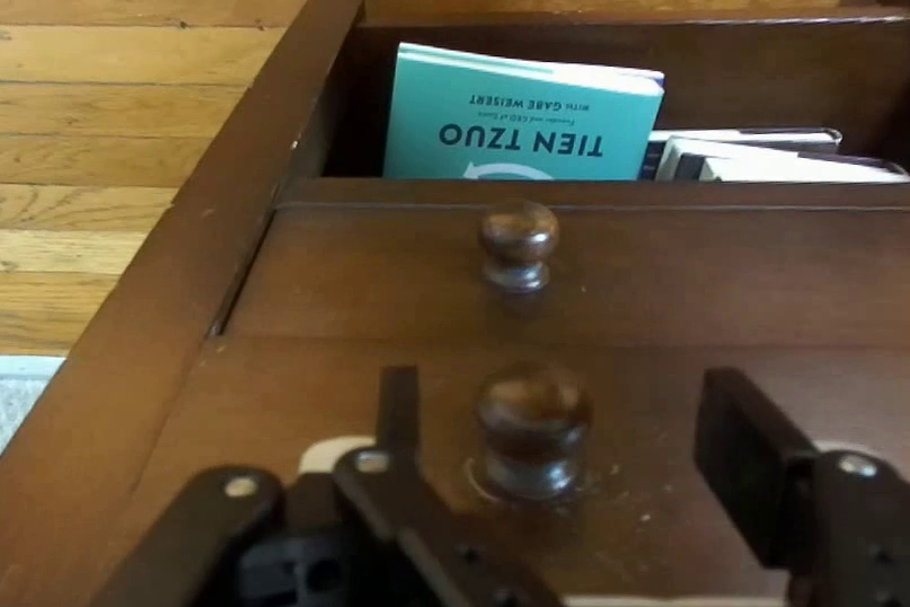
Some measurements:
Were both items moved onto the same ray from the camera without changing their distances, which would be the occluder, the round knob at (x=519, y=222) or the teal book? the round knob
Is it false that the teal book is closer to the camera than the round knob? yes
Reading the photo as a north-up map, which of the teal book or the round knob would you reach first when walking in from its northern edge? the teal book
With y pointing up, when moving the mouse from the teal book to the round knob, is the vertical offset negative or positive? negative
